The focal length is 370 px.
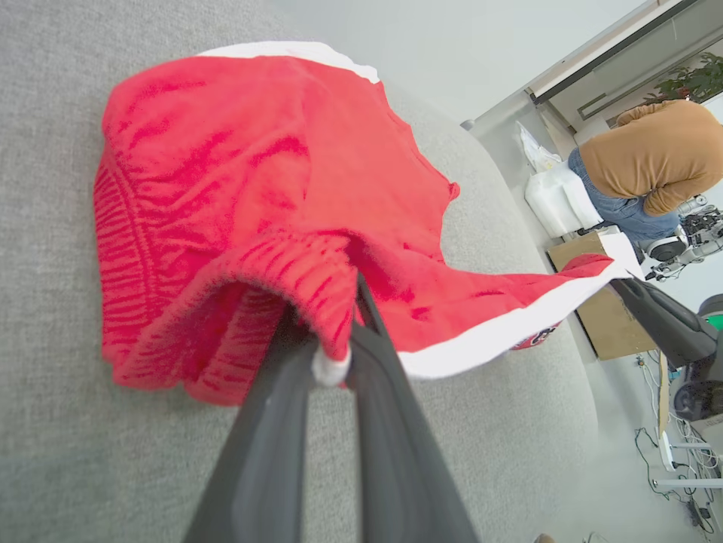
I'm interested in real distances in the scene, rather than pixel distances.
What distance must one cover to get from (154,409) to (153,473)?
2.0 centimetres

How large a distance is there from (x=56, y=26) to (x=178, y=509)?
20.3cm

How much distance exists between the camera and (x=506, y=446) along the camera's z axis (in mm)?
298

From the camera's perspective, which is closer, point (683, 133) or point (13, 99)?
point (13, 99)

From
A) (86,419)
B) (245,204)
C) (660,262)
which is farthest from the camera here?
(660,262)

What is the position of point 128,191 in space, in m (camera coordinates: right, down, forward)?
(-0.087, -0.030, 0.127)

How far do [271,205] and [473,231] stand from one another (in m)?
0.280

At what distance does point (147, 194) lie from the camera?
12.8 cm

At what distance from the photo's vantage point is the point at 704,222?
8.313 feet

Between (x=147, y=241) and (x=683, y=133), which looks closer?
(x=147, y=241)

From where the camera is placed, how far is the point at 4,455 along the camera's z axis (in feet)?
0.293

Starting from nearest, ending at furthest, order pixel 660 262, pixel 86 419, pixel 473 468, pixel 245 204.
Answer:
pixel 86 419, pixel 245 204, pixel 473 468, pixel 660 262

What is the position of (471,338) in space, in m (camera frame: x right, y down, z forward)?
(0.047, 0.029, 0.164)

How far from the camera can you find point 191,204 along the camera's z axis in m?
0.135

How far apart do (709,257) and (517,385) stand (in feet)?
10.193

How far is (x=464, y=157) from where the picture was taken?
1.545ft

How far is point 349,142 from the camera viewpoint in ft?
0.894

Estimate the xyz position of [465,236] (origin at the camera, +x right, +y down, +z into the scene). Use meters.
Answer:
(0.102, -0.035, 0.371)

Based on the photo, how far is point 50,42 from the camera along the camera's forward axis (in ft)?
0.437

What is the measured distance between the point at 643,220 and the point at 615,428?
112.0cm

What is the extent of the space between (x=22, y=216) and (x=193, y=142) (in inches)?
2.64

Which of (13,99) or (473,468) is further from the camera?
(473,468)

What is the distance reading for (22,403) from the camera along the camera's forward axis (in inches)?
3.74
